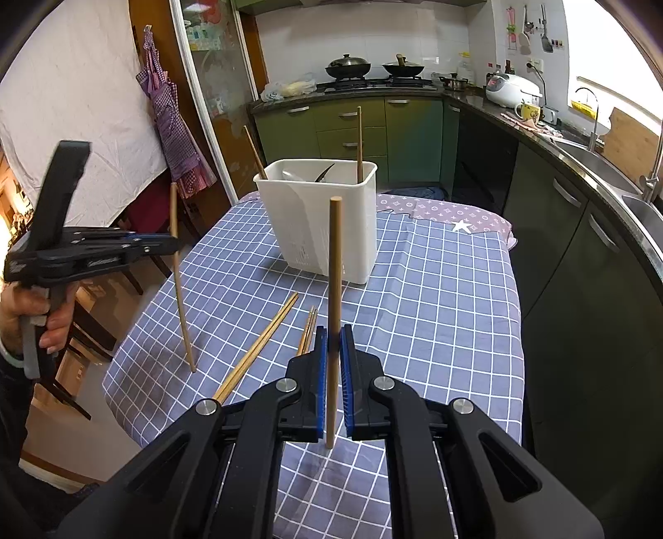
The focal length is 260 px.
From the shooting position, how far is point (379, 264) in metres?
0.379

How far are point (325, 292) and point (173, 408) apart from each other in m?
0.272

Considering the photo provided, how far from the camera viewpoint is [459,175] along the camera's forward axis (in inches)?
52.49

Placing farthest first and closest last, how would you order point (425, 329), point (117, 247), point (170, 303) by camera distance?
1. point (170, 303)
2. point (425, 329)
3. point (117, 247)

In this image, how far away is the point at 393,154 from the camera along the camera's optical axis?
1619mm

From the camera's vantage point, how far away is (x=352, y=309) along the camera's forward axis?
13.09 inches

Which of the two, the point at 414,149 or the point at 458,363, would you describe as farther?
the point at 414,149

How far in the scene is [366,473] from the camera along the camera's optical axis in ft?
0.631

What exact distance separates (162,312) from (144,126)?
1127 mm

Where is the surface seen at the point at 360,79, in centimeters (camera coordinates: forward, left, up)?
(142.6, -22.1, 138.1)

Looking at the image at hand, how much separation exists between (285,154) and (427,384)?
5.822ft

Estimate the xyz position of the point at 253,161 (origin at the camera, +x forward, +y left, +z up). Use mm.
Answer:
(1544, 509, 755)

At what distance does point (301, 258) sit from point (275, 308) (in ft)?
0.265

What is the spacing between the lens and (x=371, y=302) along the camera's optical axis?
333 millimetres

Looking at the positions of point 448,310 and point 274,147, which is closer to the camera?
point 448,310

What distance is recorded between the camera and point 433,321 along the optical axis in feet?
0.984

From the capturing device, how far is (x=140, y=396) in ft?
0.876

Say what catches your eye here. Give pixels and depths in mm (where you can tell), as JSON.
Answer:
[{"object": "blue checked cloth", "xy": [448, 315], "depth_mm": 301}, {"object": "white slotted utensil holder", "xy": [323, 220]}]
